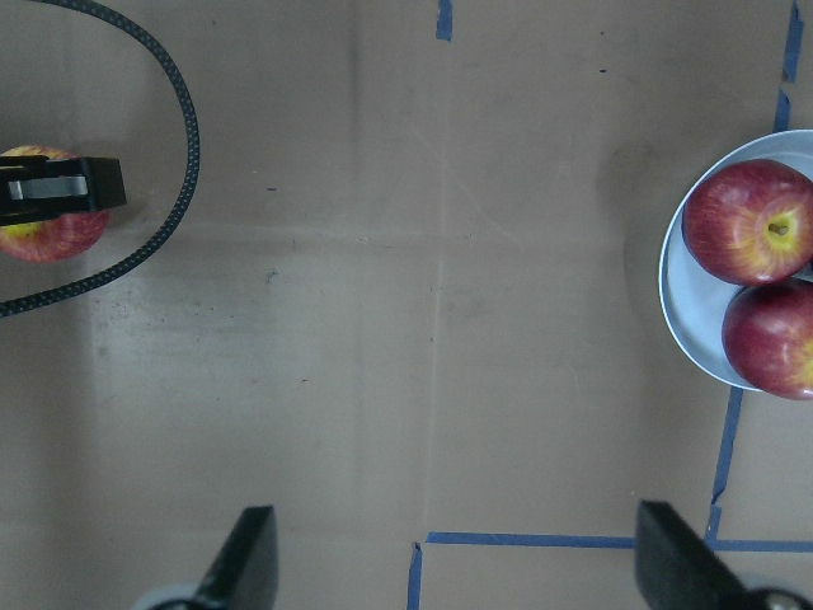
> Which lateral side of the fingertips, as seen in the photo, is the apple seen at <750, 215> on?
right
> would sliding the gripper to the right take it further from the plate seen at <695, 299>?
No.
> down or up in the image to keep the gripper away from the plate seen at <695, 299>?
down
